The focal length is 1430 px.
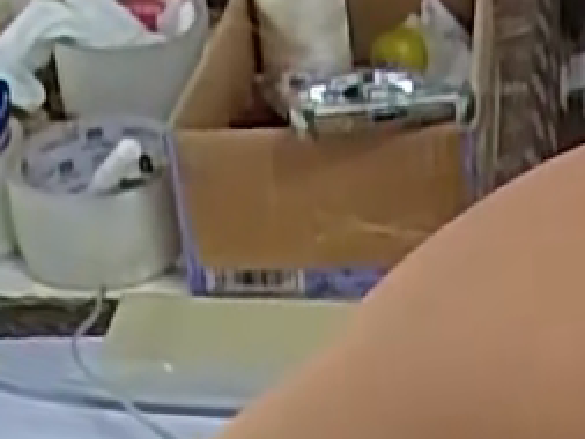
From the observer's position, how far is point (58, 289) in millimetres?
682

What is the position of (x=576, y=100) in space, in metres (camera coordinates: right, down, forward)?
(0.364, -0.152, 1.825)

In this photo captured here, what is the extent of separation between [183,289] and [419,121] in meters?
0.14

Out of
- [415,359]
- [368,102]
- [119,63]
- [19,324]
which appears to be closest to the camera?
[415,359]

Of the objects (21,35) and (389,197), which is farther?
(21,35)

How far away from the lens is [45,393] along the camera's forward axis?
0.61 m

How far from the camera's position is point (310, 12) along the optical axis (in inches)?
29.15

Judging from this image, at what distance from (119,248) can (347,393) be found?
42.5 centimetres

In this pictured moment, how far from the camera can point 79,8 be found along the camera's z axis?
833mm

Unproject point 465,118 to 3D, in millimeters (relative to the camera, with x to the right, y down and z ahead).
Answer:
(72, -42, 596)

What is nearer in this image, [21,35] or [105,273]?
[105,273]

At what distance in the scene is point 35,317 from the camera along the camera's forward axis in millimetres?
671

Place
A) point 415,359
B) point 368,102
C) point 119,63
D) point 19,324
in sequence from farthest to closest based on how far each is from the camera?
point 119,63, point 19,324, point 368,102, point 415,359

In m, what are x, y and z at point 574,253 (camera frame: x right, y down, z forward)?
(0.063, 0.007, 0.317)

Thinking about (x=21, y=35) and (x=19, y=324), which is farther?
(x=21, y=35)

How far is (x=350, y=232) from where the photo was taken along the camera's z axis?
619 mm

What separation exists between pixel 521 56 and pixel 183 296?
305 mm

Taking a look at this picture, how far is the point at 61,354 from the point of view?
0.62 metres

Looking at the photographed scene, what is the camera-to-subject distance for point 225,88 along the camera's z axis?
0.73 metres

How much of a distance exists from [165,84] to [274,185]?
0.718 ft

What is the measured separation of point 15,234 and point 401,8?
0.797 feet

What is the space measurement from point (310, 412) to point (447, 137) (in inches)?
12.81

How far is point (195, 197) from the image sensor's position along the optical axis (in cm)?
63.6
